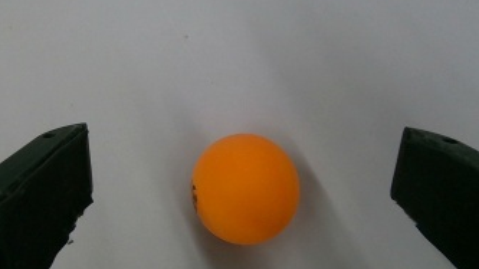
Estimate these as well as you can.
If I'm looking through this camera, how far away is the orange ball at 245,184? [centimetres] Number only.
10.1

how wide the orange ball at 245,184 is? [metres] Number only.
0.037

